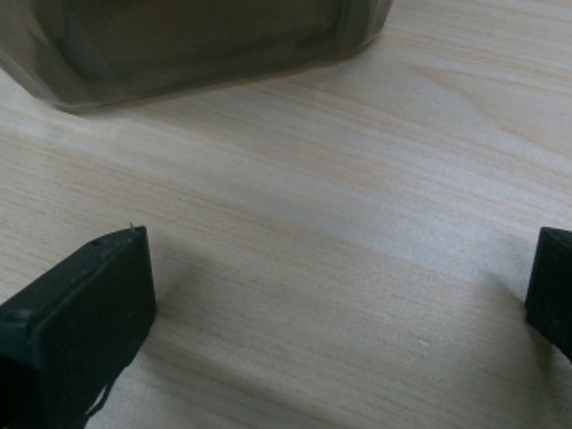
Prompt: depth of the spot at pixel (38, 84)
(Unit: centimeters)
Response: approximately 11.4 cm

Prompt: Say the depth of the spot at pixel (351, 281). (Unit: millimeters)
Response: approximately 100 mm

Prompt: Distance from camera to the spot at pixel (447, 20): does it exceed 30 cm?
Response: no

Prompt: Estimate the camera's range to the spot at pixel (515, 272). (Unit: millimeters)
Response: approximately 99 mm

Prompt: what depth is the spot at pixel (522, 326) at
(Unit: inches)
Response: approximately 3.7 in

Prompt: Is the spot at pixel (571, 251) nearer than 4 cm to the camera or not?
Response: no

